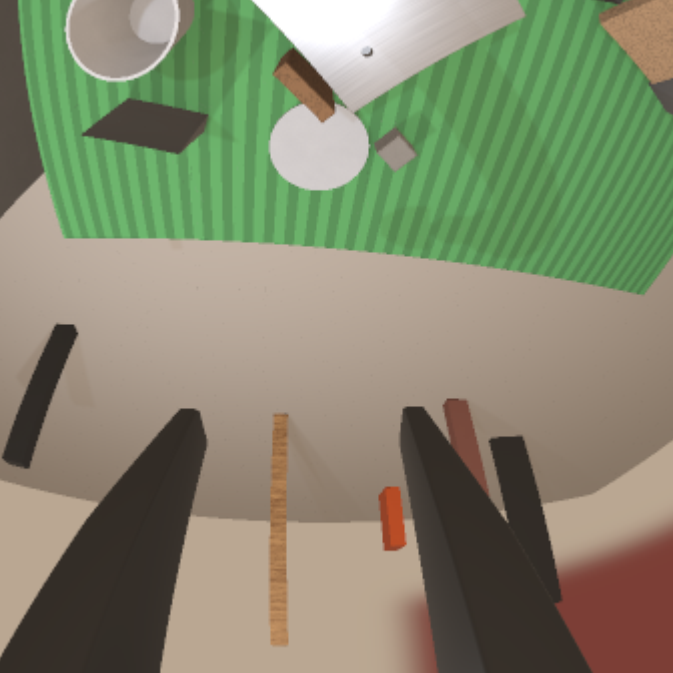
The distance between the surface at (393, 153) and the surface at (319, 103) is 0.112 m.
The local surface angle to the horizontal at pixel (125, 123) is 90°.
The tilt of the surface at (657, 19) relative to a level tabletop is 46°.
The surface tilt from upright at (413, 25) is 90°.
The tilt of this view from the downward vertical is 50°.
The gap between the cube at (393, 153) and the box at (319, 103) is 0.071 m.
